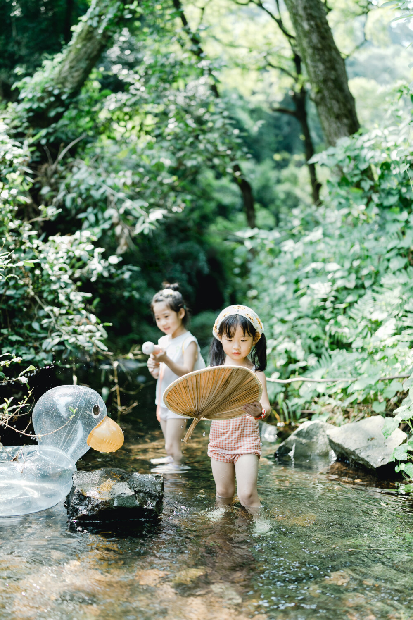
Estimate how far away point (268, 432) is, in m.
5.203
